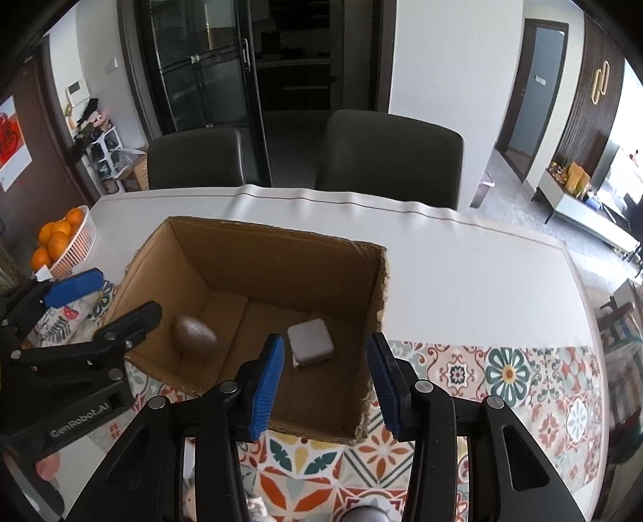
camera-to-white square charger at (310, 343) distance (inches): 10.3
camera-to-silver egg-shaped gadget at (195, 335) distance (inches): 10.4
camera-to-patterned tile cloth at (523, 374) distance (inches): 10.3
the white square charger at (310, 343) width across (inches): 1.8
